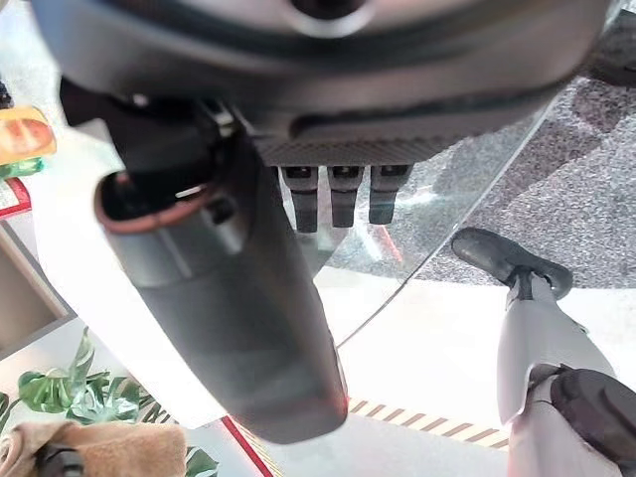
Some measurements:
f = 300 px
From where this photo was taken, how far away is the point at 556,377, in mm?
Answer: Maybe 265 mm.
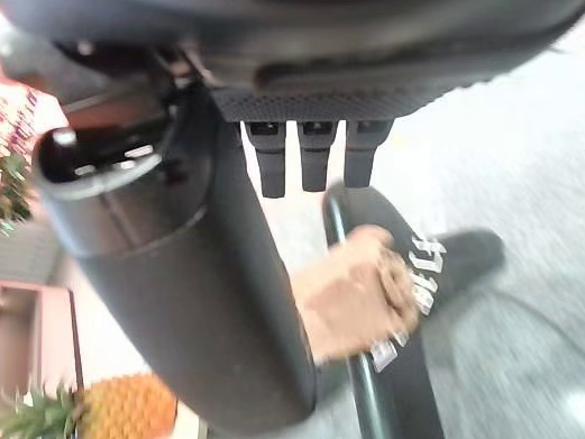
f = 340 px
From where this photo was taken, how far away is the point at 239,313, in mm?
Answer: Maybe 74 mm.
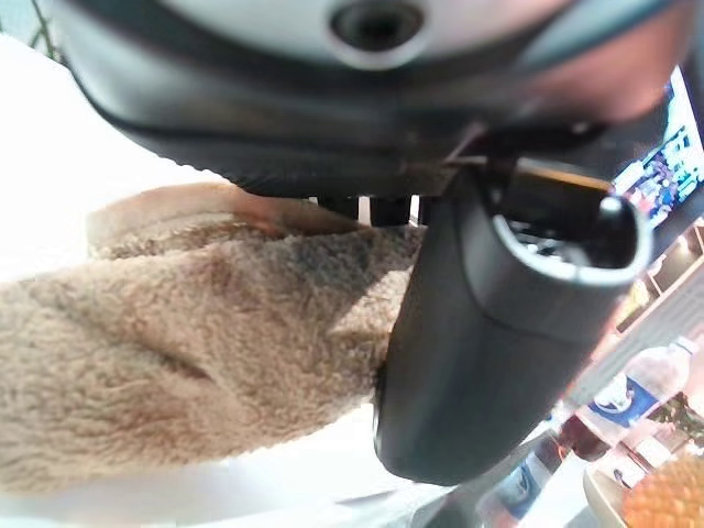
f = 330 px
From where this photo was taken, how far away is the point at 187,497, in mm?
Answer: Maybe 93 mm.
